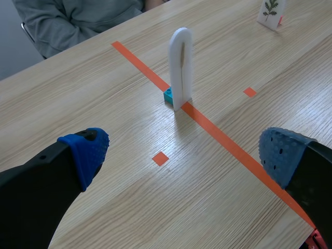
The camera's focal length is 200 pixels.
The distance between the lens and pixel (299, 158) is 0.08 m.
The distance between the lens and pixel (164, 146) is 0.34 m.
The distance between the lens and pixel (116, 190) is 0.31 m.
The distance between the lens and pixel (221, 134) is 0.35 m.
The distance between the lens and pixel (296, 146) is 0.08 m.
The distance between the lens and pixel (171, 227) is 0.27 m.
